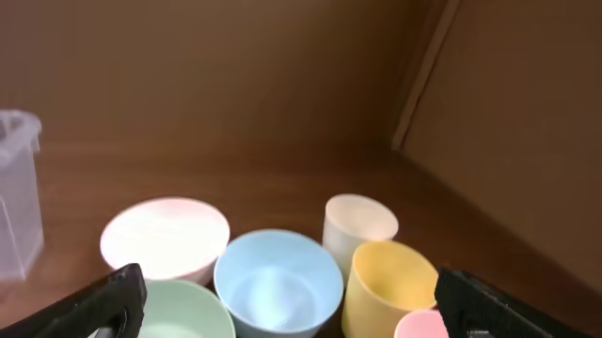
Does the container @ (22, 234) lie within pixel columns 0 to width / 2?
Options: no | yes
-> yes
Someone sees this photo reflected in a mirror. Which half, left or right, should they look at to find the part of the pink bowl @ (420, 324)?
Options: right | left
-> left
